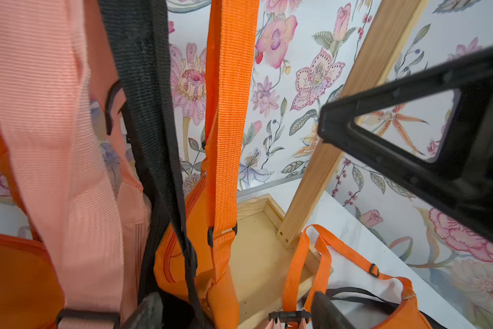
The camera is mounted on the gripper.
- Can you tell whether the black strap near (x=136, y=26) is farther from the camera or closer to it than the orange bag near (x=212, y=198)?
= closer
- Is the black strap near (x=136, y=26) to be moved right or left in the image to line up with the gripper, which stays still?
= right
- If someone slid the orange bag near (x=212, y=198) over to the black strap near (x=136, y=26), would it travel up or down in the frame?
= up
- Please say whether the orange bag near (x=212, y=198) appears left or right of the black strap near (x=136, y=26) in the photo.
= right
